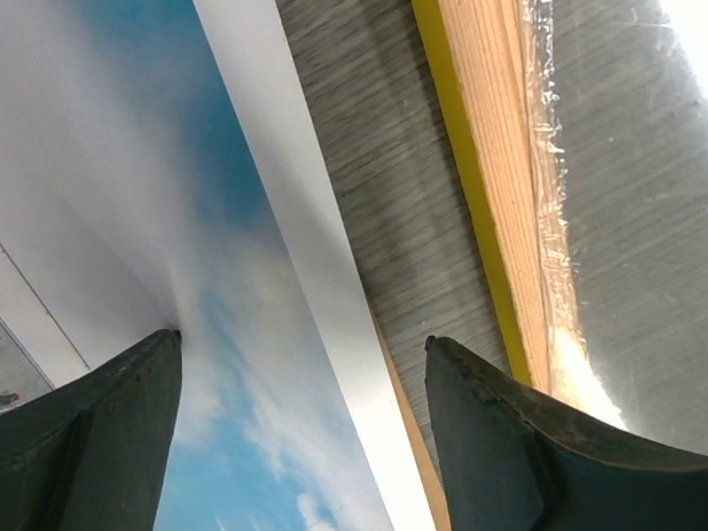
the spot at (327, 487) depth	0.195m.
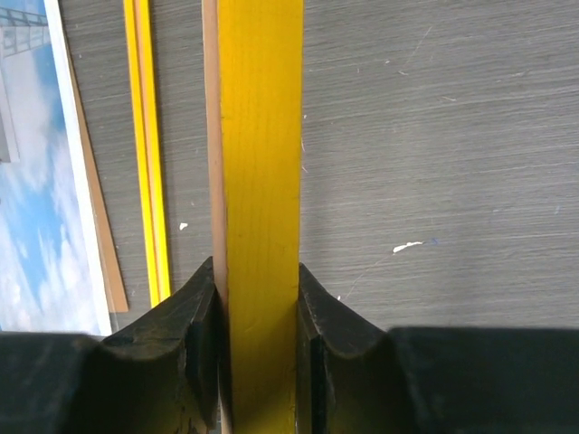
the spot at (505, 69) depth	0.358m.
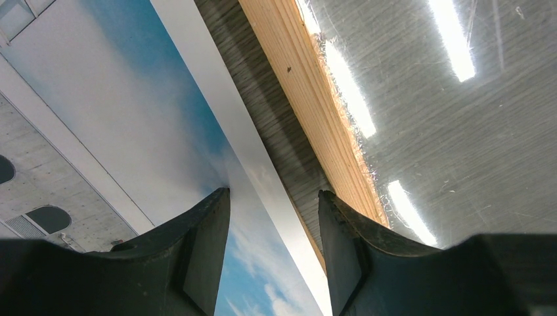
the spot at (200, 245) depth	0.089m.
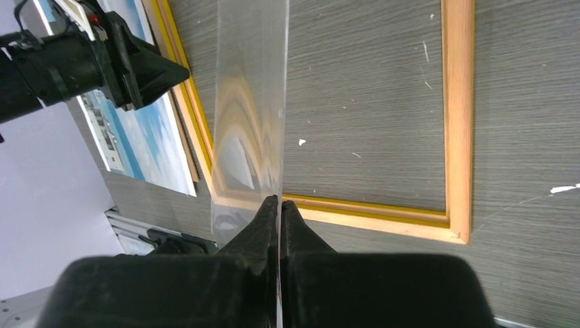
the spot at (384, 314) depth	0.030m.
